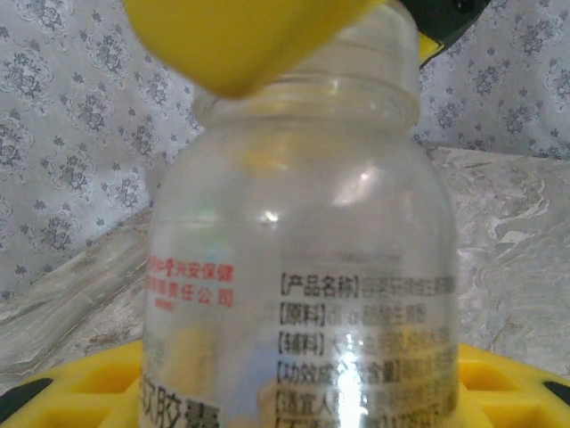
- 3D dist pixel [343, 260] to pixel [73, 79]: 0.541 m
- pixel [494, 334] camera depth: 0.301 m
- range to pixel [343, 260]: 0.039 m
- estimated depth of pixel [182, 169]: 0.050 m
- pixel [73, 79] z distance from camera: 0.457 m
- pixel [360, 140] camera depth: 0.046 m
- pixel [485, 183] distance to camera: 0.505 m
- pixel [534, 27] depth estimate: 0.522 m
